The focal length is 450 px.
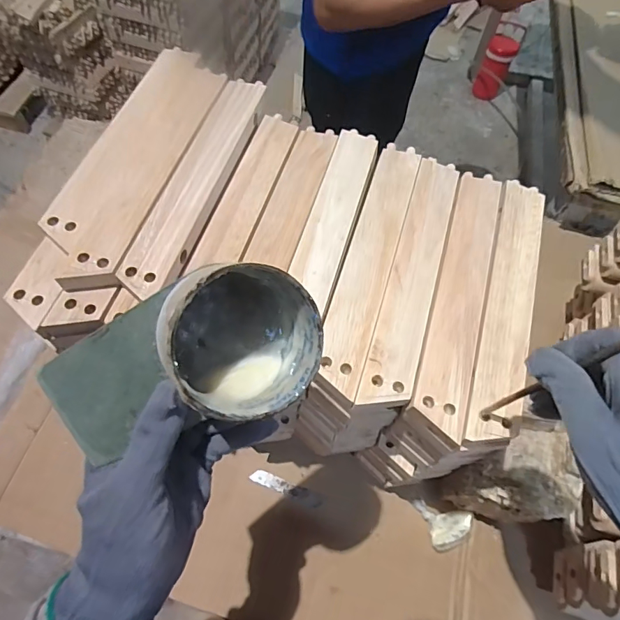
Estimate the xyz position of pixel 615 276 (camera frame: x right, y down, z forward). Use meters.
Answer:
(0.391, -0.043, 0.571)

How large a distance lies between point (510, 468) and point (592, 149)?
0.578 meters

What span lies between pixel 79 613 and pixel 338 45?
111.5 cm

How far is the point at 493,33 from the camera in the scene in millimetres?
2165

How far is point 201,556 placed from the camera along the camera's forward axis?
609 mm

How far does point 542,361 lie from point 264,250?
25.6cm

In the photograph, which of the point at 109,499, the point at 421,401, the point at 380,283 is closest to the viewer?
the point at 109,499

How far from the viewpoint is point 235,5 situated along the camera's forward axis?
1634mm

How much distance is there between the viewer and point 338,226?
44.6cm

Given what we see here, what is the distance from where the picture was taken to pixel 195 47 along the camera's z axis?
1.504 metres

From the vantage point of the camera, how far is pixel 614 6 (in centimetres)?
102.2

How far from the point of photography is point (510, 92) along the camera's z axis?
2229mm

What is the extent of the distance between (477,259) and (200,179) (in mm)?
282

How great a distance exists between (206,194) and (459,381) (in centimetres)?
29.0

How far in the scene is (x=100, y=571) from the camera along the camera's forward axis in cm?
22.7

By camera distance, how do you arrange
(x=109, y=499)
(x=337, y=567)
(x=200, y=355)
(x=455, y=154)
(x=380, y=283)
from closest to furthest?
1. (x=109, y=499)
2. (x=200, y=355)
3. (x=380, y=283)
4. (x=337, y=567)
5. (x=455, y=154)

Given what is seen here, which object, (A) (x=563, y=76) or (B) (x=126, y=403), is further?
(A) (x=563, y=76)

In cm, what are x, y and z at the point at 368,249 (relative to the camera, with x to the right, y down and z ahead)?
(5.7, -5.9, 43.6)

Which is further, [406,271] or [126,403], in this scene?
[406,271]

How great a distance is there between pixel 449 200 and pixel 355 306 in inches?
6.69

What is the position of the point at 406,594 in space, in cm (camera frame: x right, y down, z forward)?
(11.6, 34.2, 53.6)

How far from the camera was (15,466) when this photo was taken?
58.4cm

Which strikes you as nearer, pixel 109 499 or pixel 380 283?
pixel 109 499
